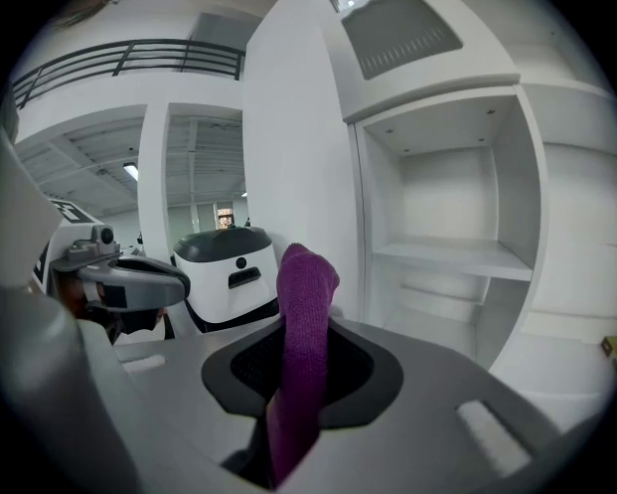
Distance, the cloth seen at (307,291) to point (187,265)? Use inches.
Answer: 28.2 in
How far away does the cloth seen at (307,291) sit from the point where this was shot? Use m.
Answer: 0.082 m
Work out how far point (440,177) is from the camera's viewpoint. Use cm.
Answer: 29.8 cm
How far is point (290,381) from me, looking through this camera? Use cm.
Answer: 6.8 cm
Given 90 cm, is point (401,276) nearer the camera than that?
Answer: yes
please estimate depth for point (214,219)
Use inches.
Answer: 218.2 in
